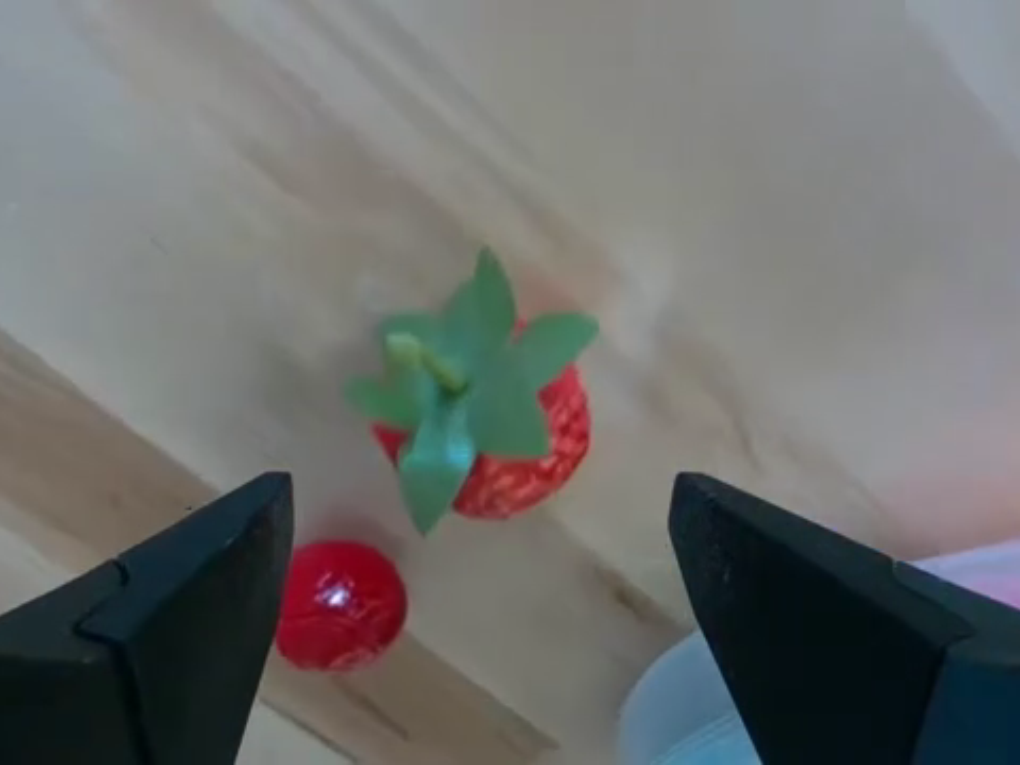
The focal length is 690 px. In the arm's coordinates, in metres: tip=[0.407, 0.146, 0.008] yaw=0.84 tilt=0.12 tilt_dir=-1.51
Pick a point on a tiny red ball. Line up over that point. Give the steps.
Tiny red ball: at (338, 602)
Where the gripper would land: (498, 509)
Offset right in the picture ~ -0.029 m
Offset up in the picture ~ -0.026 m
Picture right, in the arm's axes = (cos(yaw), sin(yaw)) = (cos(0.84), sin(0.84)) = (0.667, 0.745)
Picture up, in the arm's axes = (-sin(yaw), cos(yaw)) = (-0.745, 0.667)
Move = offset right * picture right + offset up * picture up = -0.029 * (0.667, 0.745) + (-0.026) * (-0.745, 0.667) = (0.000, -0.039) m
Goal = tip + move = (0.407, 0.146) + (0.000, -0.039) = (0.407, 0.107) m
Length of the move = sqrt(0.000**2 + (-0.039)**2) = 0.039 m
Lined up before the move (within 0.02 m)? 0.039 >= 0.02, so no
